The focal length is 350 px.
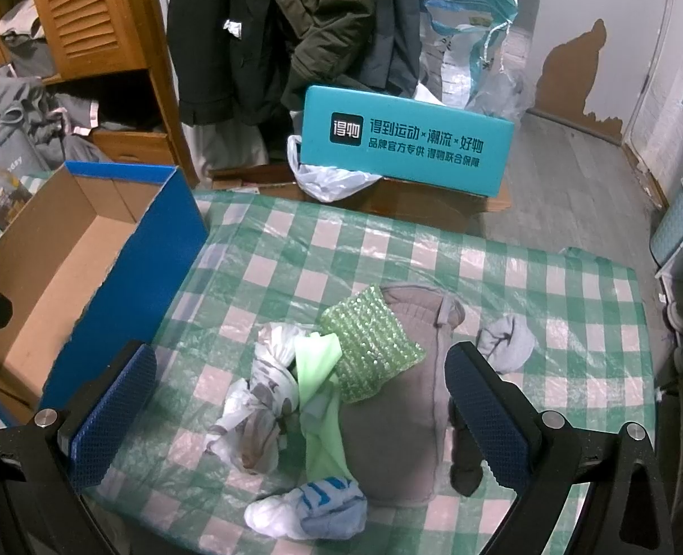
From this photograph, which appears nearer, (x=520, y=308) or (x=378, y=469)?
(x=378, y=469)

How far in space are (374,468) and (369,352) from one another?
10.3 centimetres

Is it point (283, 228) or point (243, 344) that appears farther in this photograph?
point (283, 228)

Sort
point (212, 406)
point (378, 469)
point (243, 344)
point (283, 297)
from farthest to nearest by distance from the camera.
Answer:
point (283, 297)
point (243, 344)
point (212, 406)
point (378, 469)

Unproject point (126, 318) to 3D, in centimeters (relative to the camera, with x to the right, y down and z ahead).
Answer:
(-19.9, 4.3, 27.8)

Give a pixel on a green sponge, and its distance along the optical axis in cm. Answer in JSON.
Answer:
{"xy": [370, 345], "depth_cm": 29.2}

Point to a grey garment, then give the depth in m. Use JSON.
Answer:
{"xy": [401, 424], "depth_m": 0.285}

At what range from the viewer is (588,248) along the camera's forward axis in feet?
2.99

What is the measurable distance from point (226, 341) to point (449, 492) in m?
0.27

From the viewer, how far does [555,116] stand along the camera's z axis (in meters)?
1.33

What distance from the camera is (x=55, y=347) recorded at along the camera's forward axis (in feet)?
1.03

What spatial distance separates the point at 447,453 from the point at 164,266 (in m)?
0.34

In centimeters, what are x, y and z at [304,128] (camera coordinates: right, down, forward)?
(-5.7, -24.5, 53.2)

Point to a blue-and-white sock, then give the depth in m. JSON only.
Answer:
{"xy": [311, 502], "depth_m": 0.223}

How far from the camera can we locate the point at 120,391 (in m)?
0.07

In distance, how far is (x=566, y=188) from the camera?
41.99 inches

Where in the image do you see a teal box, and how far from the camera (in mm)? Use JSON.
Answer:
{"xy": [406, 143], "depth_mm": 518}

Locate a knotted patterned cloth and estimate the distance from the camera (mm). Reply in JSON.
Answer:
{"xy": [260, 407], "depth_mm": 267}

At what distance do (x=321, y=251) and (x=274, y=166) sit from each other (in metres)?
0.53

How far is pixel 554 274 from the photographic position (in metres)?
0.39

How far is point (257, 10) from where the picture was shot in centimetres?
44.8

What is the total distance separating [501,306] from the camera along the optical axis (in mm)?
376

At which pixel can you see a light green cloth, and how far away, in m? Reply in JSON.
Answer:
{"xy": [316, 390], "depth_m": 0.299}
